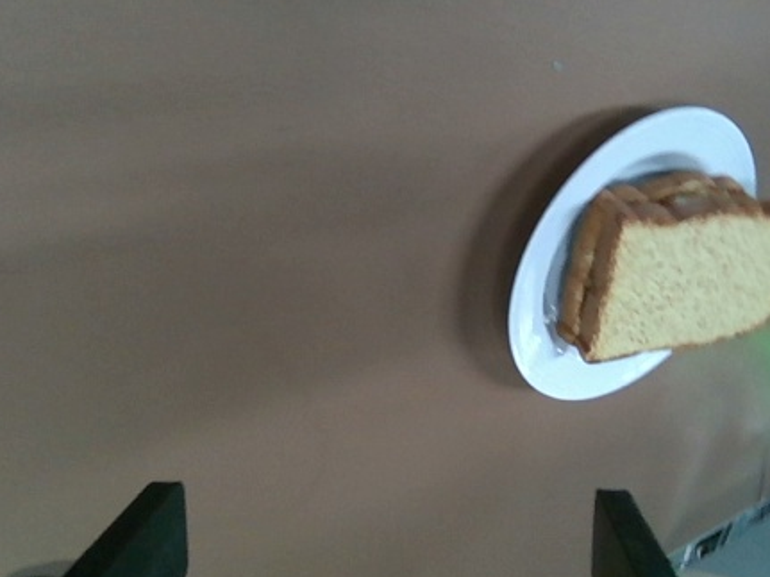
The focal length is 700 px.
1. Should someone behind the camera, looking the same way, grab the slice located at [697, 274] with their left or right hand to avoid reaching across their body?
right
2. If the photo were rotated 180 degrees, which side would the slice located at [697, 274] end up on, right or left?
left
